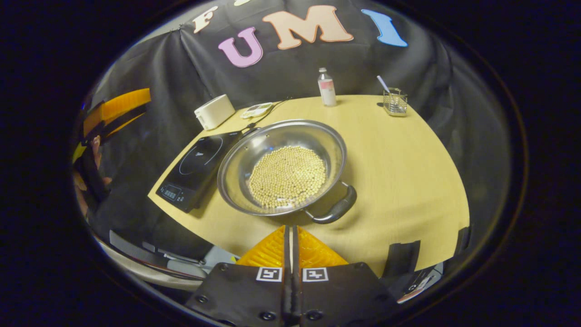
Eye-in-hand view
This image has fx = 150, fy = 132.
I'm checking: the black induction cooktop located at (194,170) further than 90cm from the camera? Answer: no
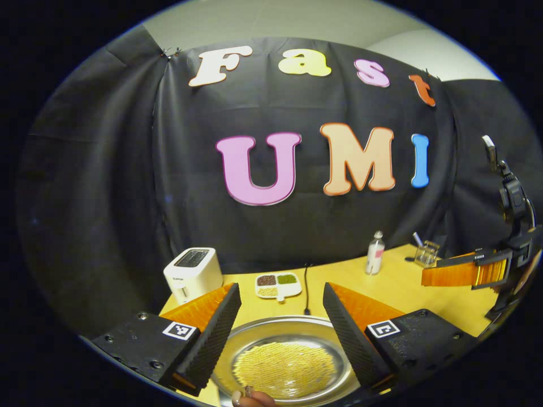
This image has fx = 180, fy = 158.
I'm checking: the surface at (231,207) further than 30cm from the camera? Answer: yes
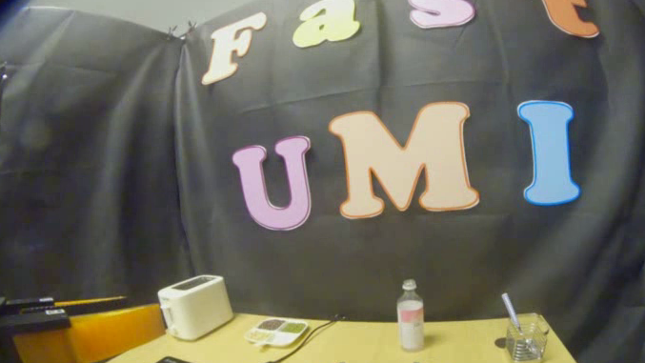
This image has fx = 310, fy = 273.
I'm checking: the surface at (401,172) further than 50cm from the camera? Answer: yes
